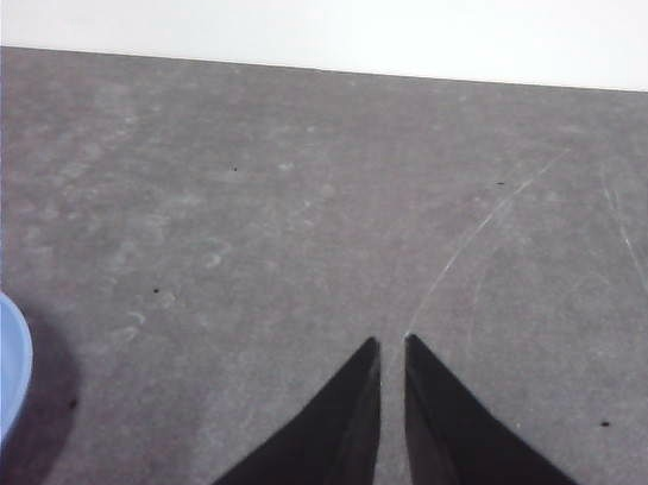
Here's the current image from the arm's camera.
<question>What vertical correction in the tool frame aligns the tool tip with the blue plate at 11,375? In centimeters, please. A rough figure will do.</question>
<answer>Move 7 centimeters down.</answer>
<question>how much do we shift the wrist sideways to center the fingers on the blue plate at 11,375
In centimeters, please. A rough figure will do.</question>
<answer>Estimate: 17 centimeters to the left.</answer>
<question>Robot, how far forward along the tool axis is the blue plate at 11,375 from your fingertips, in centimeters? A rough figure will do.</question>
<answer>Close to 9 centimeters.</answer>
